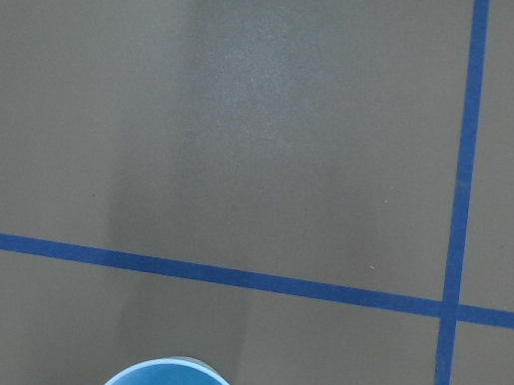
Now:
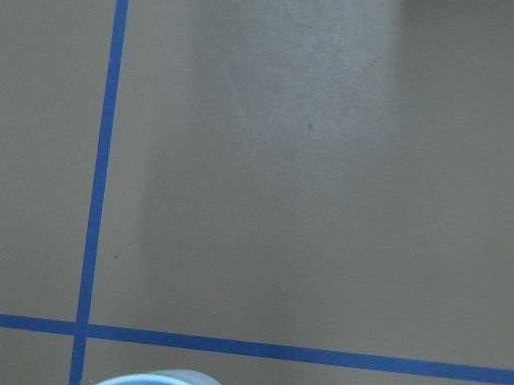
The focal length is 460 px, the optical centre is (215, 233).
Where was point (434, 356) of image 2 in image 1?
[210, 260]
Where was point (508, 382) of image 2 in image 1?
[284, 291]
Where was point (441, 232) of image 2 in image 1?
[231, 127]
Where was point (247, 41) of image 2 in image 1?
out of view
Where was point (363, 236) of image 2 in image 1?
[148, 125]
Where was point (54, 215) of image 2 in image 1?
out of view
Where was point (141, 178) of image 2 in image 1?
out of view
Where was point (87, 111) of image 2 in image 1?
out of view
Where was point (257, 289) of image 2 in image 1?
[24, 176]
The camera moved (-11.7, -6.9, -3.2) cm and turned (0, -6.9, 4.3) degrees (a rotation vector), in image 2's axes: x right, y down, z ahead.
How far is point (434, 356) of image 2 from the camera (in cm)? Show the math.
Same point in image 1: (210, 260)
Lens distortion: small
Corrected for the turn = (210, 260) rotated by (0, 6.9, -4.3) degrees = (268, 258)
Parallax in x = 268 - 434 = -166 px
Pixels from centre = 268 - 215 = 53 px
Depth = (focal length × move right - pixels from centre × move ahead) / parallax = (460 × (-11.7) - 53 × (-3.2)) / (-166) = (-5382 - (-169.6)) / (-166) = -5212.4 / (-166) = 31.4 cm
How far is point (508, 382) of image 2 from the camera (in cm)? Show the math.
Same point in image 1: (284, 291)
Lens distortion: small
Corrected for the turn = (284, 291) rotated by (0, 6.9, -4.3) degrees = (346, 285)
Parallax in x = 346 - 508 = -162 px
Pixels from centre = 346 - 215 = 131 px
Depth = (focal length × move right - pixels from centre × move ahead) / parallax = (460 × (-11.7) - 131 × (-3.2)) / (-162) = (-5382 - (-419.2)) / (-162) = -4962.8 / (-162) = 30.6 cm
